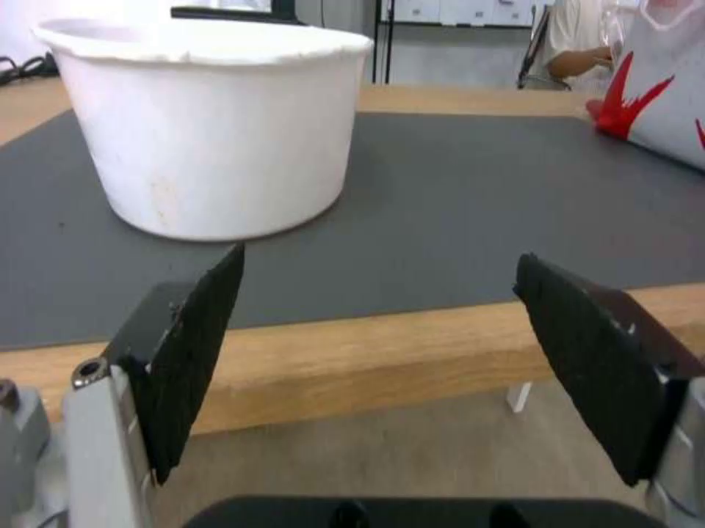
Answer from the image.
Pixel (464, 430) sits 114.8 centimetres from the camera.
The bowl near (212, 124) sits 21.1 centimetres from the camera.
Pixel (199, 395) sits 9.9 centimetres from the camera.
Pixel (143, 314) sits 9.0 centimetres from the camera.
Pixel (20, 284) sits 19.9 centimetres from the camera.
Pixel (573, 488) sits 104.5 centimetres from the camera.
